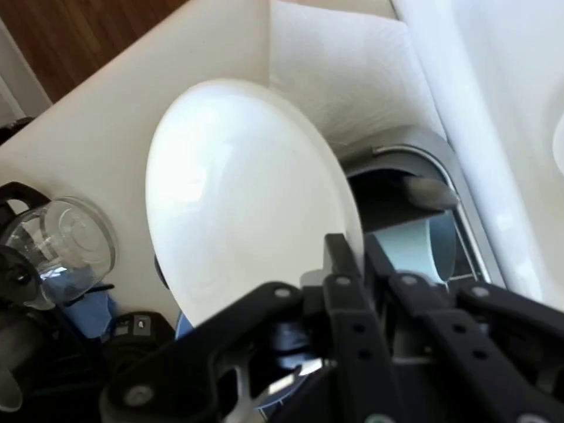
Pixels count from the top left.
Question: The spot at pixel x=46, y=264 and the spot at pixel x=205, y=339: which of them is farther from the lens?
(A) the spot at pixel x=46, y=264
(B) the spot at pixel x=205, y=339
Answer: (A)

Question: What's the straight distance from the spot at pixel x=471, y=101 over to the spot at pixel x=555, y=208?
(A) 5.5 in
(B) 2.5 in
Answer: (A)

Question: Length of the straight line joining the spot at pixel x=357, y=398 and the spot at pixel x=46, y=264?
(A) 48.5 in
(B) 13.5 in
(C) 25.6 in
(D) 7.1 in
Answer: (C)

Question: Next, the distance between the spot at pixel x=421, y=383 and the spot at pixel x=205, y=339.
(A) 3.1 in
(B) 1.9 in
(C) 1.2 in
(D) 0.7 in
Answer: (B)

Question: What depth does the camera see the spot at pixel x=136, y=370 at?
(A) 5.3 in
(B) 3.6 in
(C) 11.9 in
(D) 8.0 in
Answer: (B)

